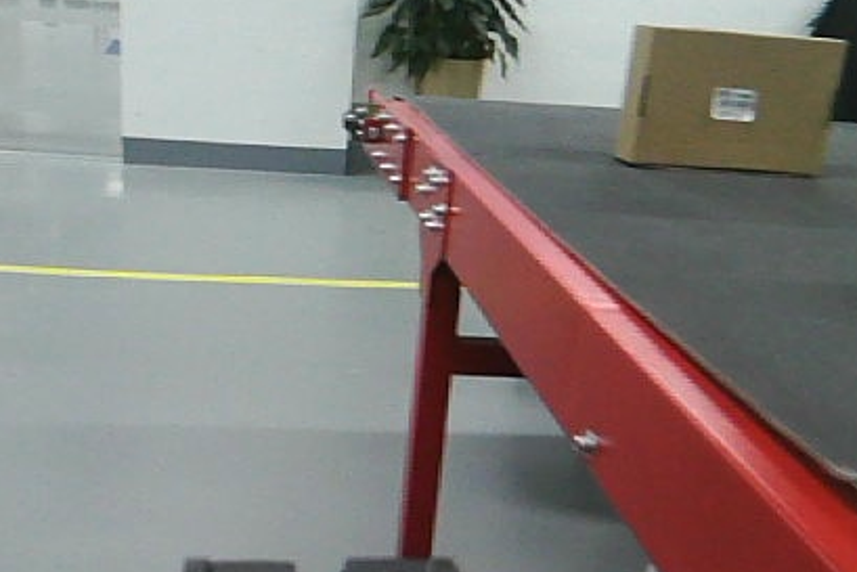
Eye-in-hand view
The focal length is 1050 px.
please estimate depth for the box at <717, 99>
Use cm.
About 120.2 centimeters.
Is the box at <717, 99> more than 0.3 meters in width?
No.
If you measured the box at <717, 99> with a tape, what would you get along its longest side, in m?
About 0.233 meters.
